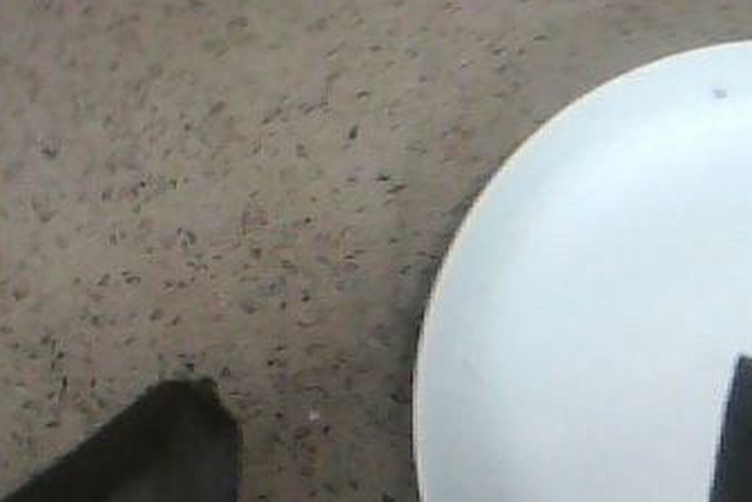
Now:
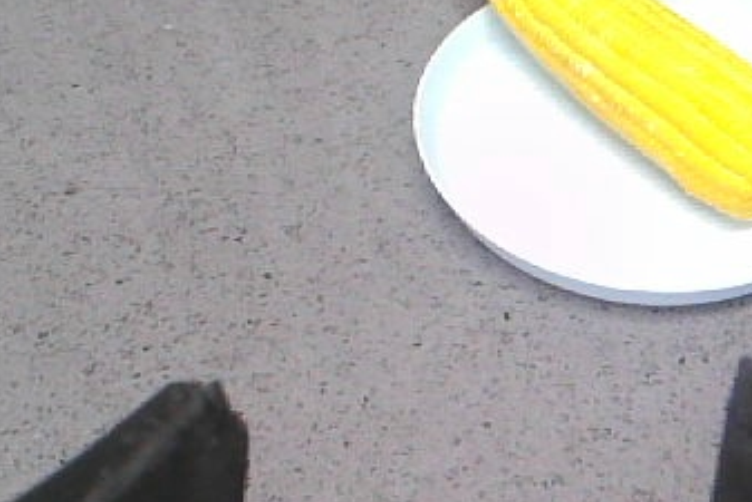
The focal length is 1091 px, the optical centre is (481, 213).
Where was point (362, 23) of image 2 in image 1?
[312, 86]
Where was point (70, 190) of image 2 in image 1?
out of view
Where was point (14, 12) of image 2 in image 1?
out of view
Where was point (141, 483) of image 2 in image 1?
on the gripper
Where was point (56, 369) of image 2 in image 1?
out of view
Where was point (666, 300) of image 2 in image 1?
out of view
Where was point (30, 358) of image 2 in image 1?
out of view
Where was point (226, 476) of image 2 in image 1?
on the gripper
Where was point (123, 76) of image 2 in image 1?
out of view
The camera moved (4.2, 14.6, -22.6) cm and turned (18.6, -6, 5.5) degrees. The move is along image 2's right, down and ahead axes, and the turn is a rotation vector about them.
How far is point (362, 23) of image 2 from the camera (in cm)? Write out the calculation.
In image 1: (312, 86)
Lens distortion: small
With the camera's turn undone = (312, 86) rotated by (-18.6, 6, -5.5) degrees = (432, 455)
Disparity in y = 455 - 23 = 432 px
Pixels from centre = 455 - 213 = 242 px
Depth = (focal length * move down - pixels from centre * move ahead) / disparity = (1091 * 14.6 - 242 * (-22.6)) / 432 = (15928.6 - (-5469.2)) / 432 = 21397.8 / 432 = 49.5 cm
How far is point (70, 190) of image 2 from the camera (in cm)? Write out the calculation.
In image 1: out of view, so can't triangulate
Estimated depth ~ 42.9 cm
